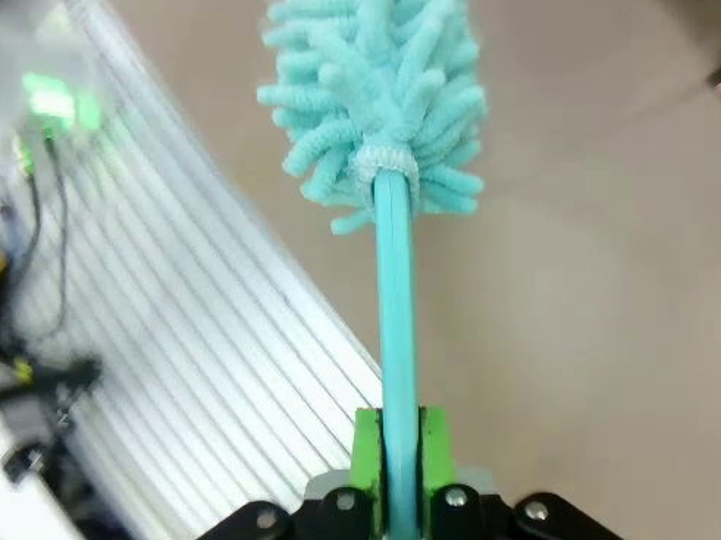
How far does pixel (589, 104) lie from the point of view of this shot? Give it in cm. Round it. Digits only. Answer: 41
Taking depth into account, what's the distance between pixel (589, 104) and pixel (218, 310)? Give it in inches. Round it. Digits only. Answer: 19
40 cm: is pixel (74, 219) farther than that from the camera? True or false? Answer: True
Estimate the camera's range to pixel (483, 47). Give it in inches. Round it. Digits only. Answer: 17
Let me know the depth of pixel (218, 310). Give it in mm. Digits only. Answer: 635
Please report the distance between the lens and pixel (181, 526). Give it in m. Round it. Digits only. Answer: 0.66
